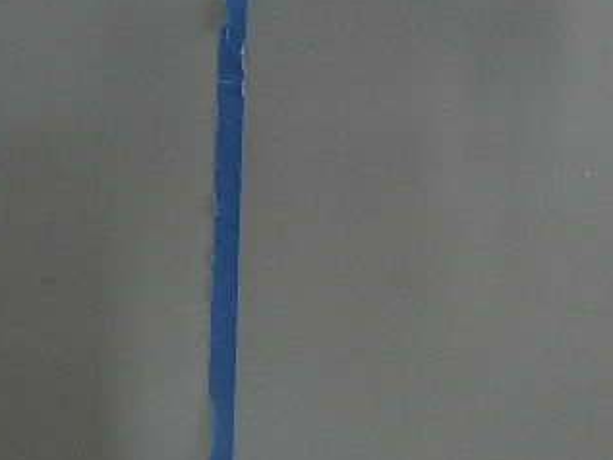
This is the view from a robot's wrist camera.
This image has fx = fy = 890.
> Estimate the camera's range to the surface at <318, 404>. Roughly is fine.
336 mm
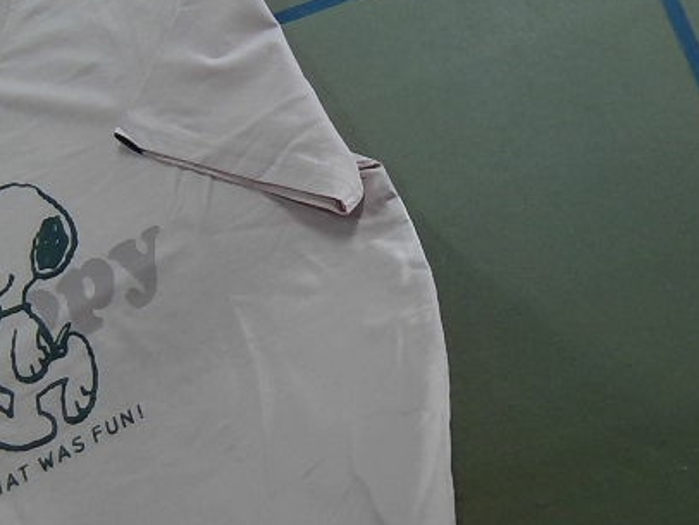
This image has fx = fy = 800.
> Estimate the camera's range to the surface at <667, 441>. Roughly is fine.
400 mm
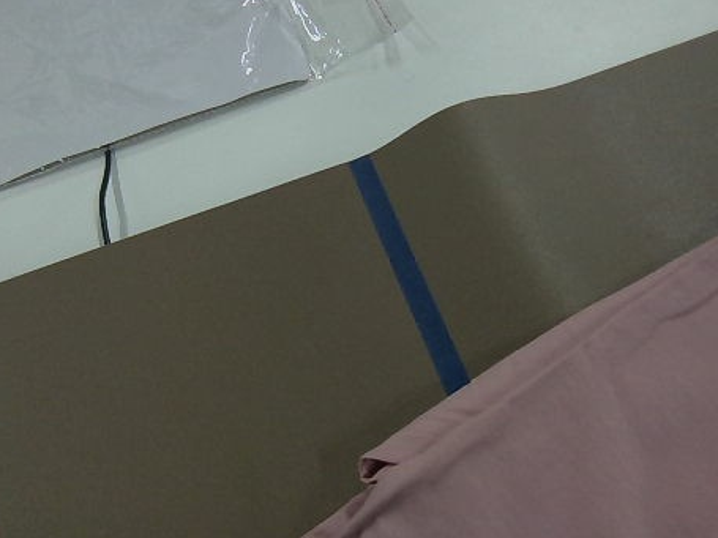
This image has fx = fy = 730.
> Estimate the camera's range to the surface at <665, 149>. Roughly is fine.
316 mm
